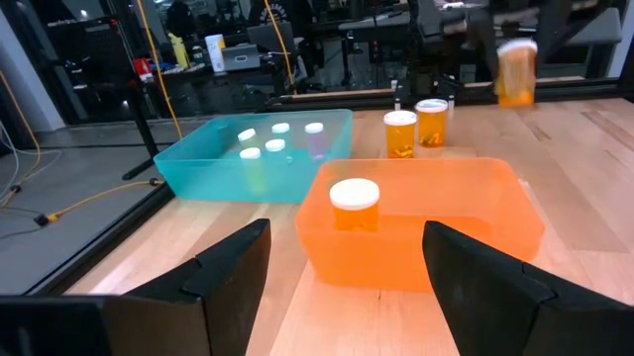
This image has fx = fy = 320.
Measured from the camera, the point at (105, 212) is 224.8 centimetres away.
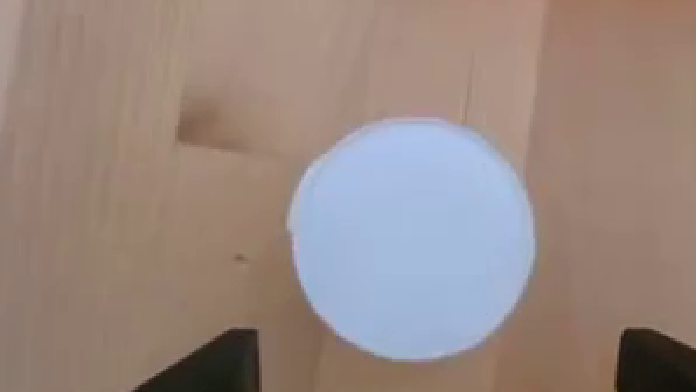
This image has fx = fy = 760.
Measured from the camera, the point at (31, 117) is 19.2 centimetres away.
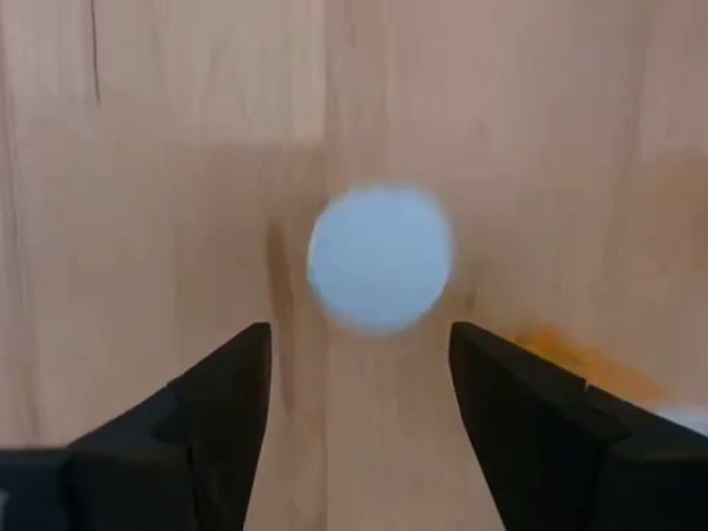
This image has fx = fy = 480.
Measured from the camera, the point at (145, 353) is 12.5 centimetres away.
